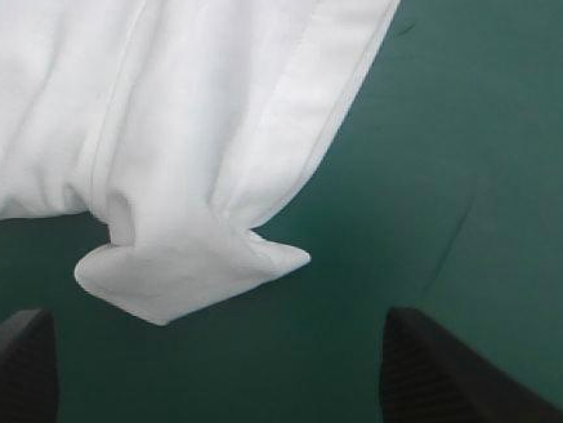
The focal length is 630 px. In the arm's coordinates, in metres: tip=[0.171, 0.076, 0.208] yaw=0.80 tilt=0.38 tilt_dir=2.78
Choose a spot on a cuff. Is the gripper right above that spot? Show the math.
Cuff: pixel (184, 274)
Going straight down, the gripper lands at: (257, 275)
Error right in the picture ≈ -0.024 m
Error up in the picture ≈ 0.000 m
Picture right, in the arm's axes = (cos(yaw), sin(yaw)) = (cos(0.80), sin(0.80)) = (0.697, 0.717)
Picture up, in the arm's axes = (-sin(yaw), cos(yaw)) = (-0.717, 0.697)
Move = error right × picture right + error up × picture up = -0.024 × (0.697, 0.717) + 0.000 × (-0.717, 0.697) = (-0.017, -0.017) m
Target = tip + move = (0.171, 0.076) + (-0.017, -0.017) = (0.154, 0.059) m
Length of the move = √((-0.017)² + (-0.017)²) = 0.024 m
Lined up (within 0.02 m)? 0.024 ≥ 0.02, so no
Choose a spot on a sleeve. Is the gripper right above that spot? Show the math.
Sleeve: pixel (312, 63)
Going straight down, the gripper lands at: (257, 275)
Error right in the picture ≈ 0.018 m
Error up in the picture ≈ 0.078 m
Picture right, in the arm's axes = (cos(yaw), sin(yaw)) = (cos(0.80), sin(0.80)) = (0.697, 0.717)
Picture up, in the arm's axes = (-sin(yaw), cos(yaw)) = (-0.717, 0.697)
Move = error right × picture right + error up × picture up = 0.018 × (0.697, 0.717) + 0.078 × (-0.717, 0.697) = (-0.043, 0.067) m
Target = tip + move = (0.171, 0.076) + (-0.043, 0.067) = (0.128, 0.143) m
Length of the move = √((-0.043)² + 0.067²) = 0.080 m
Lined up (within 0.02 m)? 0.080 ≥ 0.02, so no
